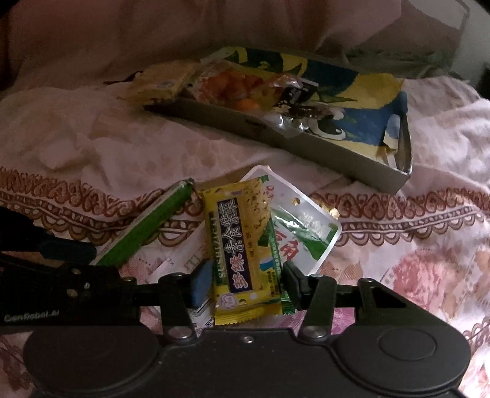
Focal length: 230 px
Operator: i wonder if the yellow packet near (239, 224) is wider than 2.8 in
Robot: No.
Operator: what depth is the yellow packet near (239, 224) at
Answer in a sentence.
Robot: From where the picture was taken, the yellow packet near (239, 224) is about 15.1 cm away.
